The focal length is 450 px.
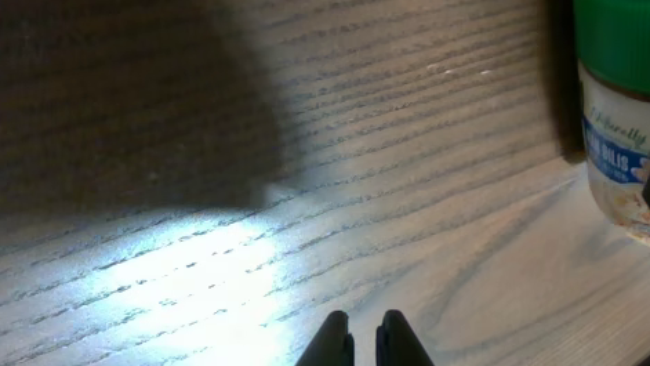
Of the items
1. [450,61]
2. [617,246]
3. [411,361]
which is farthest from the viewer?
[617,246]

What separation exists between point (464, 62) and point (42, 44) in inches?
3.77

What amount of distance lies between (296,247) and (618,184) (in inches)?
3.85

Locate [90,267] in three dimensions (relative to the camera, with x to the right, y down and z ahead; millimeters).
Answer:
(-50, 18, 100)

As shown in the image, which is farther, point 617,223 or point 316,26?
point 617,223

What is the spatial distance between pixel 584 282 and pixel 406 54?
161 millimetres

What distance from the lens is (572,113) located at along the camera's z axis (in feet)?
0.489

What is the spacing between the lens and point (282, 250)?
120 millimetres

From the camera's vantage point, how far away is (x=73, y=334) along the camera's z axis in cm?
10.5

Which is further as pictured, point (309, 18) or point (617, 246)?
point (617, 246)

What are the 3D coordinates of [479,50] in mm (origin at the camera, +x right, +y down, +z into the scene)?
(43, -37, 120)

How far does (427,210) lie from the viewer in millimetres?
137

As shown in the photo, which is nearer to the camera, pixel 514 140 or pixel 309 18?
pixel 309 18

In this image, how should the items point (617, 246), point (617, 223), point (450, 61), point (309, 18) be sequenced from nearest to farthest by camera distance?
1. point (309, 18)
2. point (450, 61)
3. point (617, 223)
4. point (617, 246)

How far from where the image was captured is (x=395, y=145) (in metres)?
0.121

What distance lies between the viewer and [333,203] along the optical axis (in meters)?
0.121

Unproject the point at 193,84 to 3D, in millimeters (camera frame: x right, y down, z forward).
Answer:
(-26, -20, 93)

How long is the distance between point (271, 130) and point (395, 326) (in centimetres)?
5.1

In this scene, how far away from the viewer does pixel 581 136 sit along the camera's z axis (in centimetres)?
15.6

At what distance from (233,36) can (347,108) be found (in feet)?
0.105

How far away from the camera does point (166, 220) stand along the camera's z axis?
10.3 cm

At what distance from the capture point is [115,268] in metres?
0.103

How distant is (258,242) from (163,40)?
53 mm
